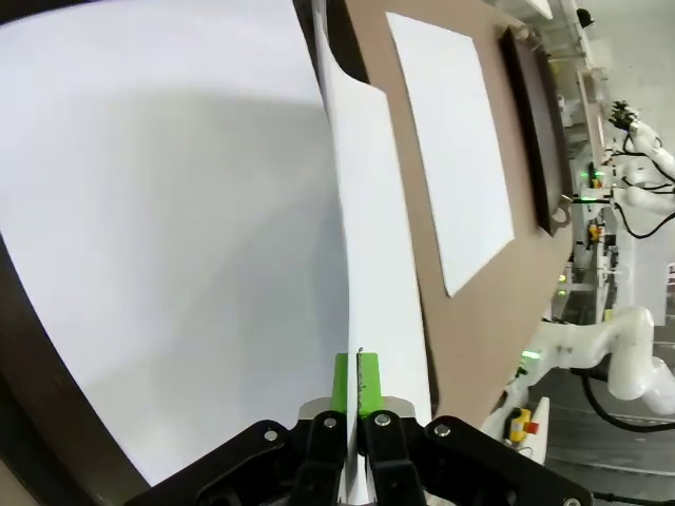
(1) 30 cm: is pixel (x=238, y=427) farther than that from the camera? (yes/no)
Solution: No.
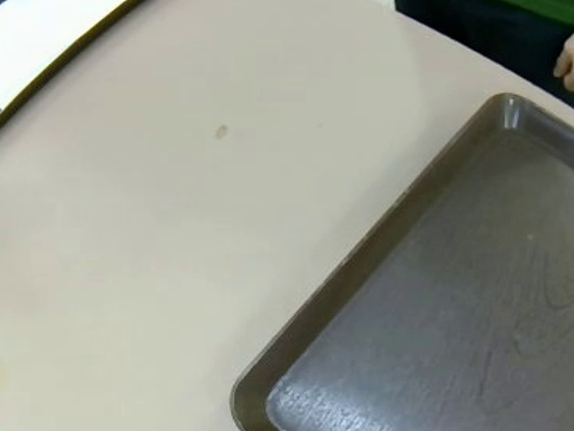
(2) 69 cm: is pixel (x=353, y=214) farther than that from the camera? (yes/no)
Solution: No.
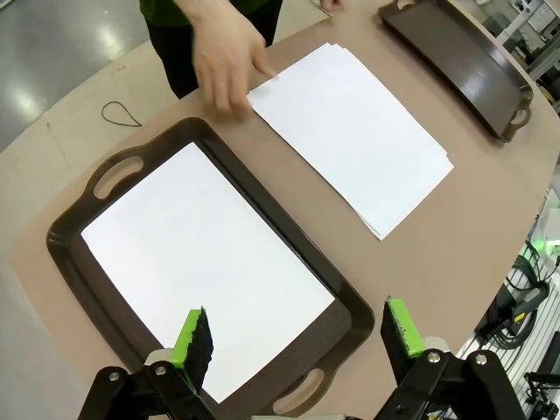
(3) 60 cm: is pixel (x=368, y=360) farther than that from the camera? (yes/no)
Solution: No.
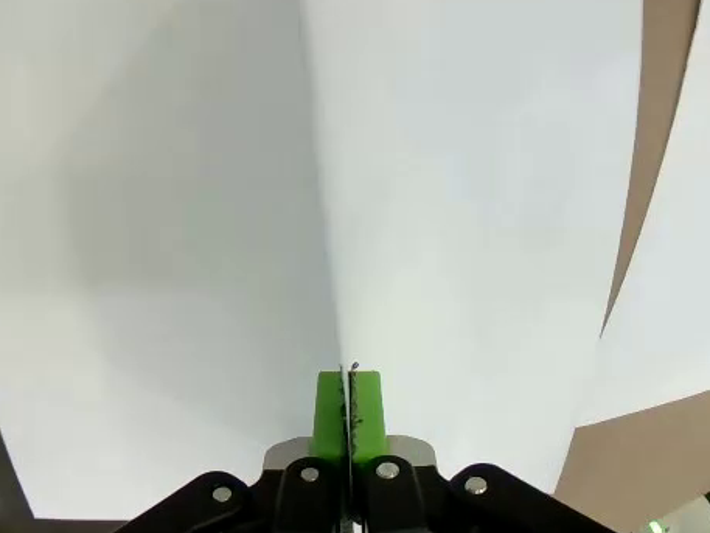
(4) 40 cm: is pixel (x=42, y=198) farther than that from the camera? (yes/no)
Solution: No.
